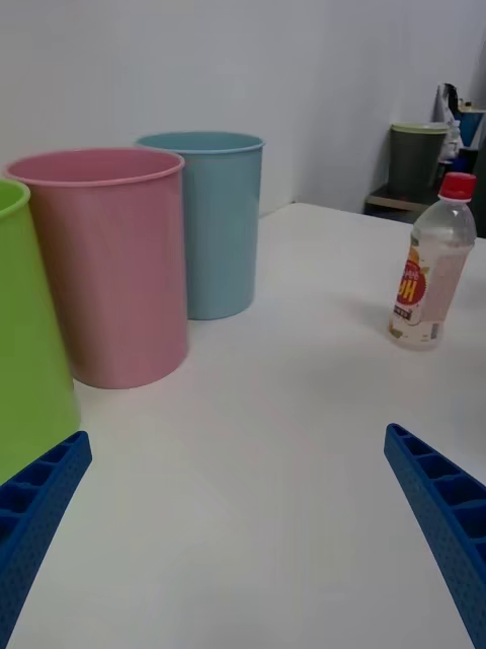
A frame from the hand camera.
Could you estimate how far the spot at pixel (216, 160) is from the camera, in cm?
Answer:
42.1 cm
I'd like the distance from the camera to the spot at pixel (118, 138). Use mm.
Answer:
521 mm
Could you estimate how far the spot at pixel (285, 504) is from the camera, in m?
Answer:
0.304 m
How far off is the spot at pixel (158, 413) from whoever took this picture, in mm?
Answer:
376 mm
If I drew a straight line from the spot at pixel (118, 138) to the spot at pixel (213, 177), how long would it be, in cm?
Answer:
18.3 cm
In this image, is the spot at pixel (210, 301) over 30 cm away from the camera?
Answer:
yep
